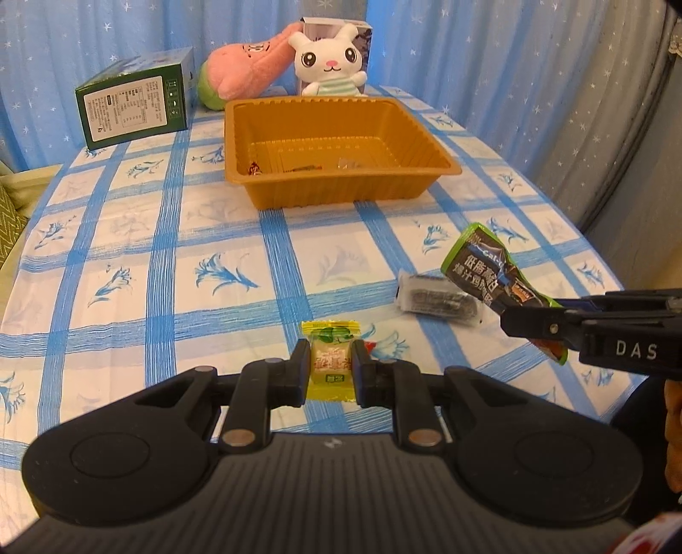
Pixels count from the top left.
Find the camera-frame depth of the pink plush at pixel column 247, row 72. It's 489 mm away.
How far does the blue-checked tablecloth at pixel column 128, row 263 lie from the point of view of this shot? The blue-checked tablecloth at pixel column 128, row 263 sits about 282 mm away.
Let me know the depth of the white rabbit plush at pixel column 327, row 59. Around 464 mm.
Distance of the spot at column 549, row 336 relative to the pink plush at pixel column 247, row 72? That's roughly 597 mm.
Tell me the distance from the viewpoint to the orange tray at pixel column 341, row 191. Estimated at 356 mm.
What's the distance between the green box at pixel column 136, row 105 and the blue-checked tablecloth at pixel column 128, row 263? About 328 mm, straight-line.
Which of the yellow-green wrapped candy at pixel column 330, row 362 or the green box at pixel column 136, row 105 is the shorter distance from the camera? Closer: the yellow-green wrapped candy
